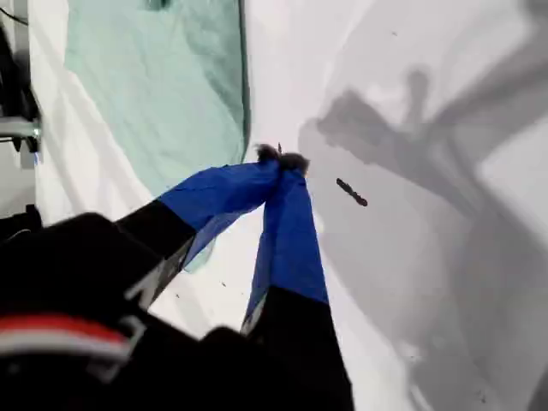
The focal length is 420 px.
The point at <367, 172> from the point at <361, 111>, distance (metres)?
About 0.019 m.
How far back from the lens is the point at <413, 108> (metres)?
Estimated at 0.114 m.
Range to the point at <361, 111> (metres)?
I'd estimate 0.128 m.
